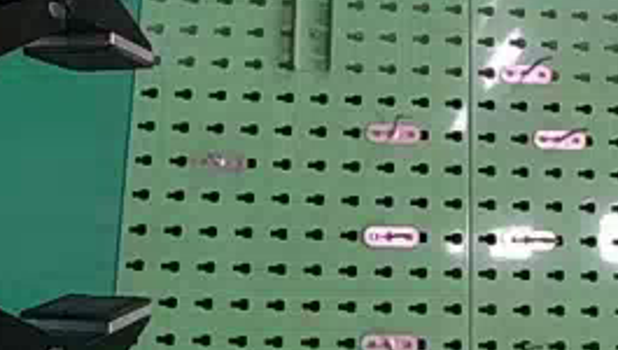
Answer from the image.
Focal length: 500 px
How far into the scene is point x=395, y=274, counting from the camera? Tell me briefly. The camera is separated from point x=395, y=274 by 77.6 centimeters.
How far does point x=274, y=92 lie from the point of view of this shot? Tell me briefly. From where the picture was taken, point x=274, y=92 is about 83.3 centimeters away.
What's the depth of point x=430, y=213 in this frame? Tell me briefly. In this image, the depth of point x=430, y=213 is roughly 78.5 centimeters.
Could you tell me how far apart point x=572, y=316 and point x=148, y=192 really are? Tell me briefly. A string stretched from point x=572, y=316 to point x=148, y=192 would measure 70.4 centimeters.
